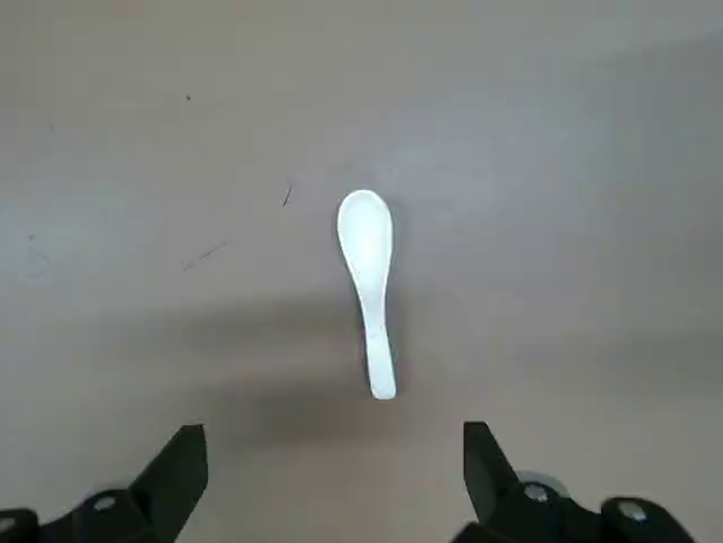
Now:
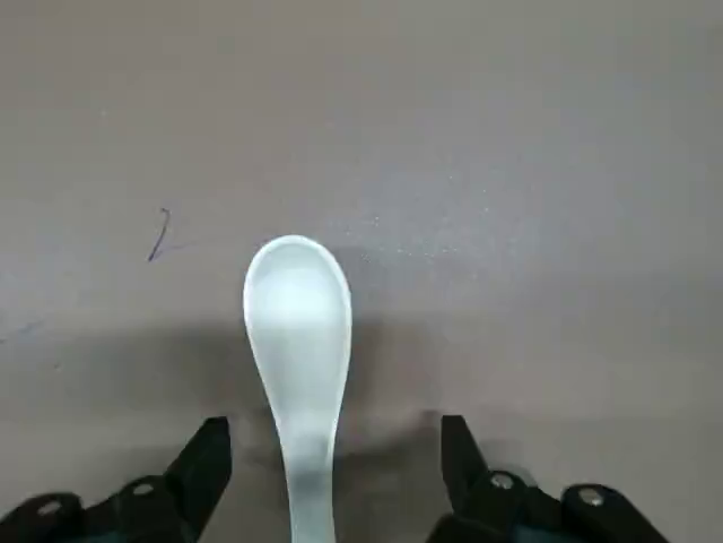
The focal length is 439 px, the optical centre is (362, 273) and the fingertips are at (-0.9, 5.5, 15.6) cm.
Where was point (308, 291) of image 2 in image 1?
[371, 223]
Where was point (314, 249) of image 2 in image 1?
[372, 198]
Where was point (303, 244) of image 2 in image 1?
[367, 195]
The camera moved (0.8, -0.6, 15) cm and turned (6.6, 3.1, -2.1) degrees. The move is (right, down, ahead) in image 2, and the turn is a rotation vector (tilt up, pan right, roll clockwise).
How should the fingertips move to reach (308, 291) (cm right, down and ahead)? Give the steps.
In image 1: (371, 223)
Lens distortion: small
With the camera's turn undone = (371, 223) rotated by (-6.6, -3.1, 2.1) degrees = (348, 274)
Disparity in x = 348 - 308 = 40 px
Pixels from centre = 348 - 362 = -14 px
Depth = (focal length * move right - pixels from centre * move ahead) / disparity = (439 * 0.8 - (-14) * 15) / 40 = (351.2 - (-210)) / 40 = 561.2 / 40 = 14.0 cm
Right of the camera = (x - centre x) * depth / focal length = (308 - 362) * 14.0 / 439 = -1.7 cm
Down from the camera = (y - centre y) * depth / focal length = (291 - 273) * 14.0 / 439 = 0.6 cm
From the fingertips = (right, down, depth) - fingertips = (-1.7, 0.6, 14.0) - (-0.9, 5.5, 15.6) = (-0.8, -4.9, -1.6) cm
Between the fingers? no
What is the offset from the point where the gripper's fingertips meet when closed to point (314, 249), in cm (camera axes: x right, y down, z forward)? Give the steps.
In image 1: (372, 198)
Lens distortion: small
With the camera's turn undone = (372, 198) rotated by (-6.6, -3.1, 2.1) degrees = (350, 249)
Disparity in x = 350 - 314 = 36 px
Pixels from centre = 350 - 362 = -12 px
Depth = (focal length * move right - pixels from centre * move ahead) / disparity = (439 * 0.8 - (-12) * 15) / 36 = (351.2 - (-180)) / 36 = 531.2 / 36 = 14.8 cm
Right of the camera = (x - centre x) * depth / focal length = (314 - 362) * 14.8 / 439 = -1.6 cm
Down from the camera = (y - centre y) * depth / focal length = (249 - 273) * 14.8 / 439 = -0.8 cm
From the fingertips = (right, down, depth) - fingertips = (-1.6, -0.8, 14.8) - (-0.9, 5.5, 15.6) = (-0.7, -6.3, -0.8) cm
Between the fingers? no
